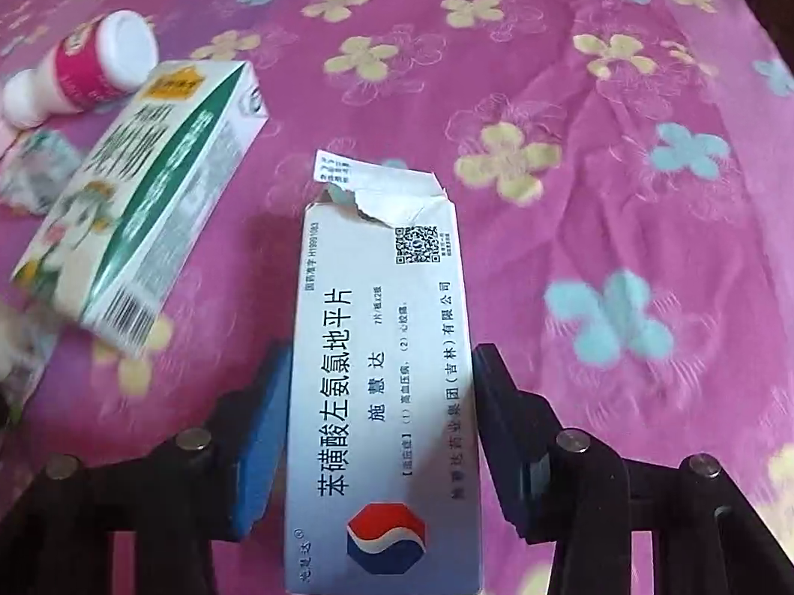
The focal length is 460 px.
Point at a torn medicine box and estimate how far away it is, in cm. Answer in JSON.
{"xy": [384, 433], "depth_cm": 9.8}
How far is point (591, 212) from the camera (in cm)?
15.3
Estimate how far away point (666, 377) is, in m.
0.117
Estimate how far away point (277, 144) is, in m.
0.194
